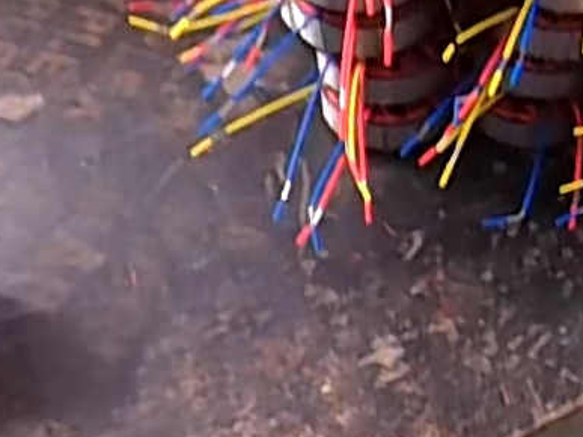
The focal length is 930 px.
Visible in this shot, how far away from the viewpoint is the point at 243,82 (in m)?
0.66

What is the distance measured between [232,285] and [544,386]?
188 millimetres

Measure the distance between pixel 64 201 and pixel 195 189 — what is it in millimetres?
77

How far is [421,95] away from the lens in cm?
58.4

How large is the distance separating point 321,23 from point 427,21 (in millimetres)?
65

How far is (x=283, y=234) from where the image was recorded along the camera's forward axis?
1.889ft

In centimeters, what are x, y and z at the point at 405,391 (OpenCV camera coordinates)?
(6.3, 9.4, 50.3)

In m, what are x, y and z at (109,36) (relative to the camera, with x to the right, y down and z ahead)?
(-0.124, -0.129, 0.700)

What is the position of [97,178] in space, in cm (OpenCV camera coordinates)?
(-11.6, -2.5, 61.6)

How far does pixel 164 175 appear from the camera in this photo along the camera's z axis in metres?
0.61

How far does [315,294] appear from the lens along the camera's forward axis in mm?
547

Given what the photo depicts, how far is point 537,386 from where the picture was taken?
0.50m

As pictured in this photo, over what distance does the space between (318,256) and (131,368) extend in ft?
0.40

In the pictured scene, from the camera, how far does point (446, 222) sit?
0.57m

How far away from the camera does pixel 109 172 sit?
2.028ft

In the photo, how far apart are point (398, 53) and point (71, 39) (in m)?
0.26

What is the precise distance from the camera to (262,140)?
617 millimetres
